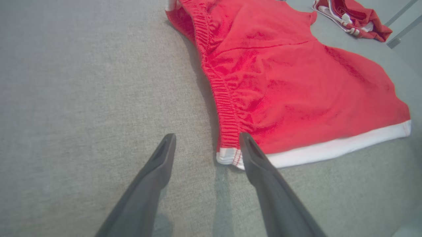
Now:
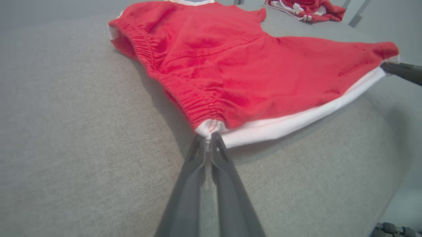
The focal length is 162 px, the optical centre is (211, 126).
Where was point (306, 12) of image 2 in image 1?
[354, 26]
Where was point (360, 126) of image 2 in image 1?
[389, 152]
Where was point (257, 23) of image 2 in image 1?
[307, 26]
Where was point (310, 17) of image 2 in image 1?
[357, 31]
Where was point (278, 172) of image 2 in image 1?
[310, 179]
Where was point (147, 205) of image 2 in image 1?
[189, 183]
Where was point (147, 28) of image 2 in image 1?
[207, 8]
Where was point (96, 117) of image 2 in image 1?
[147, 86]
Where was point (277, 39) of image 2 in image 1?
[326, 48]
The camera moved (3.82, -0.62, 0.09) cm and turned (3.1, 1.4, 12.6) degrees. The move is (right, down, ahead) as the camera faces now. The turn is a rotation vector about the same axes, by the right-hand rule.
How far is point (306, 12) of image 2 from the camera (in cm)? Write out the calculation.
Same point in image 1: (354, 26)
Lens distortion: too large to triangulate
Depth ~ 38.1 cm
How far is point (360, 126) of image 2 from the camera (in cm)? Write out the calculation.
Same point in image 1: (389, 152)
Lens distortion: too large to triangulate
Depth ~ 21.1 cm
